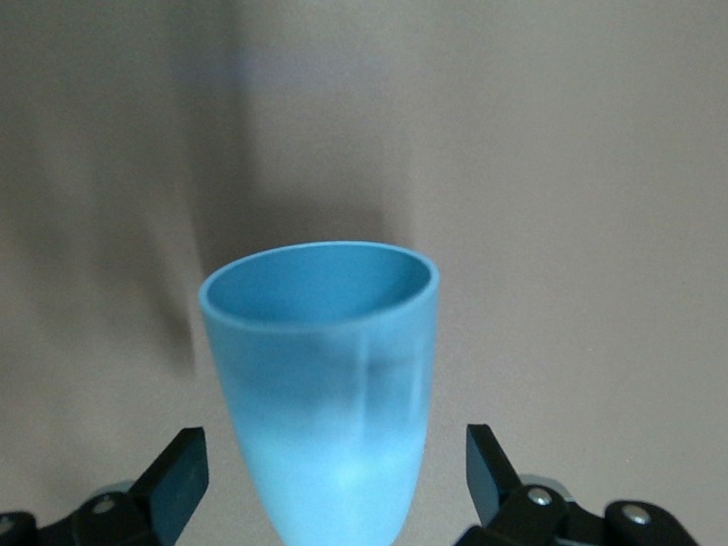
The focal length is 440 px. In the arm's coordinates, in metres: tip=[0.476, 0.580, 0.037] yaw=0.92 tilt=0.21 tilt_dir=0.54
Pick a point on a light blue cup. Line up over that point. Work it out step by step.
Light blue cup: pixel (320, 327)
Where the gripper would land: (337, 435)
Gap right in the image ≈ -0.008 m
Gap up in the image ≈ 0.055 m
Image right, in the arm's axes = (cos(yaw), sin(yaw)) = (cos(0.92), sin(0.92)) = (0.606, 0.796)
Image up, in the arm's axes = (-sin(yaw), cos(yaw)) = (-0.796, 0.606)
Move = gap right × image right + gap up × image up = -0.008 × (0.606, 0.796) + 0.055 × (-0.796, 0.606) = (-0.049, 0.027) m
Goal = tip + move = (0.476, 0.580) + (-0.049, 0.027) = (0.427, 0.607) m
Length of the move = √((-0.049)² + 0.027²) = 0.056 m
Lined up to begin with (within 0.02 m)? 0.056 ≥ 0.02, so no
